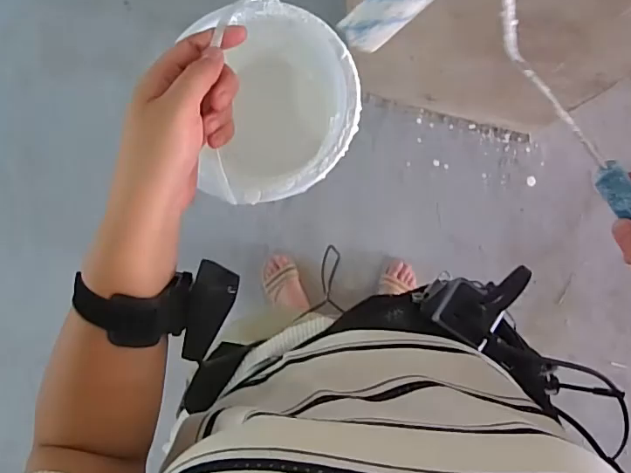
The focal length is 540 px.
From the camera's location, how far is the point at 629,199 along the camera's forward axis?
0.302 metres

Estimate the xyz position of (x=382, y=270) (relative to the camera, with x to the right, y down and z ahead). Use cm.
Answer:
(17.3, 8.8, 138.5)

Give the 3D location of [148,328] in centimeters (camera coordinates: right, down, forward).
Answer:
(-10.7, 6.1, 33.4)

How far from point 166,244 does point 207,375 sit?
179mm

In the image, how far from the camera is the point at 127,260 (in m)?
0.312

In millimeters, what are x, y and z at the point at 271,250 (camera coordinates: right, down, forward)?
(-115, 36, 1415)

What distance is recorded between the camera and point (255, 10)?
45.0cm

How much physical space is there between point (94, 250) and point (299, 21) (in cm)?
27.2

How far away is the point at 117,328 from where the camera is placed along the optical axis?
32.5 centimetres

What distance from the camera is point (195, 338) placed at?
1.193 feet

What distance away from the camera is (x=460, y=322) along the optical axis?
0.439 meters

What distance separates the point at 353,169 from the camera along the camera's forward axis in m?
1.396

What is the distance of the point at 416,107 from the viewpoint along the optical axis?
1340 mm

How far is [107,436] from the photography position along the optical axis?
348 millimetres
